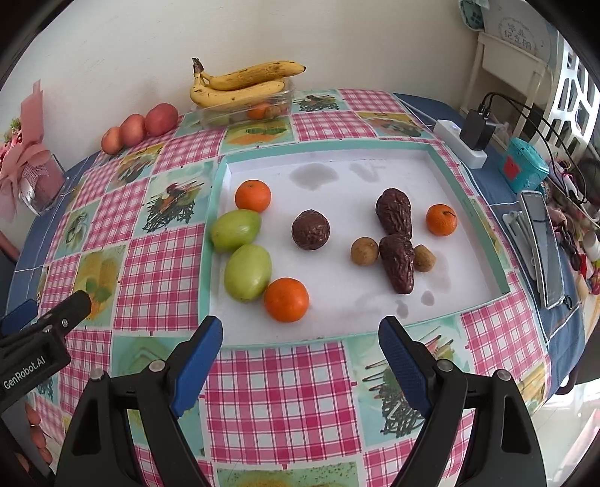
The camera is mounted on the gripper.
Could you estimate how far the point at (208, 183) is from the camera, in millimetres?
284
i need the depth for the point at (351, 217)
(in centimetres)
23.6
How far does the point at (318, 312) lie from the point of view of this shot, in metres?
0.191
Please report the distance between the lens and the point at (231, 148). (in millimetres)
307
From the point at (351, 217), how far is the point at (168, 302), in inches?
8.2
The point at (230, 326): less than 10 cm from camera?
No
